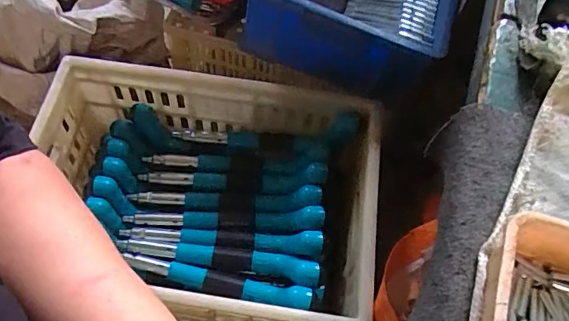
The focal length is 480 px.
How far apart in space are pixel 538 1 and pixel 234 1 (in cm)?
47.5

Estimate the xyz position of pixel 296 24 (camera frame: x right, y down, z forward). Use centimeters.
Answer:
(1.7, -19.5, 70.0)

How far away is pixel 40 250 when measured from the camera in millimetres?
262

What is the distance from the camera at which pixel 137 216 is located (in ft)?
2.55

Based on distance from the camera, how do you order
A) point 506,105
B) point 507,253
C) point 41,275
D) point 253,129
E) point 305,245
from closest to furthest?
point 41,275 < point 507,253 < point 506,105 < point 305,245 < point 253,129

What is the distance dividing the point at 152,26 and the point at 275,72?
0.844 feet

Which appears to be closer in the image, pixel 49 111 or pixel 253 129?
pixel 49 111

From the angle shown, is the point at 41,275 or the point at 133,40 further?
the point at 133,40

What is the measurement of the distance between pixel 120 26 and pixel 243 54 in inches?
9.57

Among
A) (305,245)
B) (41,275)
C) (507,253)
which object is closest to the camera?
(41,275)

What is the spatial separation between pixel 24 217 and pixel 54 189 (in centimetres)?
2.9

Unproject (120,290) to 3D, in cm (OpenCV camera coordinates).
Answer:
(-8.9, 7.1, 25.2)

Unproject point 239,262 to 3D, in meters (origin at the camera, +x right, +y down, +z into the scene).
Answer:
(-0.071, 0.159, 0.735)

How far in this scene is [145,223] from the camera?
77.3 cm

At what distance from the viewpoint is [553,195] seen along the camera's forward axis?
36.2 centimetres

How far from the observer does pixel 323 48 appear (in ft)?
2.38

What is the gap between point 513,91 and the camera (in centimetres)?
41.8

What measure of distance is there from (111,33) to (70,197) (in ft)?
2.13

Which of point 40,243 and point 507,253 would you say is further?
point 507,253

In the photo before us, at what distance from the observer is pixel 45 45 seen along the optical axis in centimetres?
81.8

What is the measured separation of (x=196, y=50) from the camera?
2.958 ft

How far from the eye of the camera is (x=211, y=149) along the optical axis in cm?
84.5

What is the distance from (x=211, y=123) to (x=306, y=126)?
0.17 m
